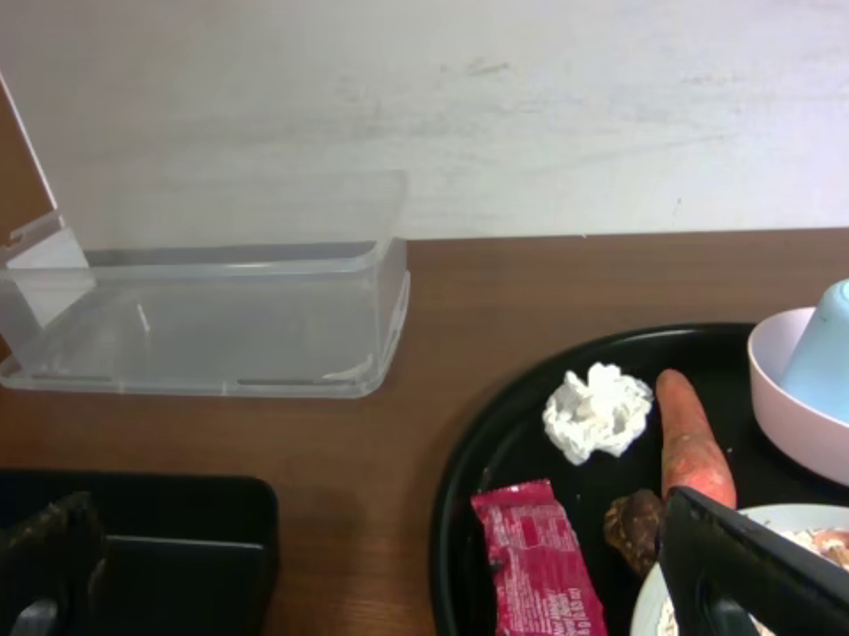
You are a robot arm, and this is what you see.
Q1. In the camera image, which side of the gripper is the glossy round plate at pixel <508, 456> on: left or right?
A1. right

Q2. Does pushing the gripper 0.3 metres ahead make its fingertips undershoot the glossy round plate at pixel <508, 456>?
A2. No.

